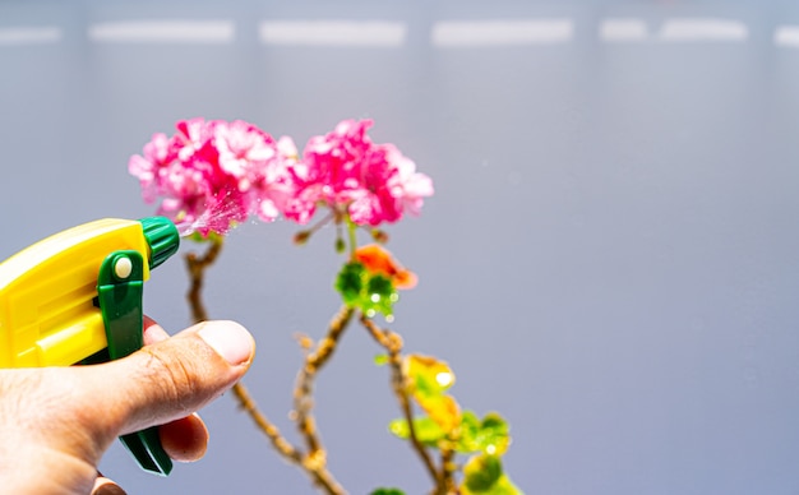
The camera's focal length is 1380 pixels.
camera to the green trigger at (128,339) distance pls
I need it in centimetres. About 49.8 cm from the camera.
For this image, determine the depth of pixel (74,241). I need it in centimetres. Somewhere near 48.2 cm.
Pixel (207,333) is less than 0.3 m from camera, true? no
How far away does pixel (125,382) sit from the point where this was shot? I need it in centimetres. That's 46.6 cm.
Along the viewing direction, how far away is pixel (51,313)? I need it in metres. It's about 0.481 m away.
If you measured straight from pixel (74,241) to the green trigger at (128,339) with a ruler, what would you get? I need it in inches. Approximately 1.6 in.
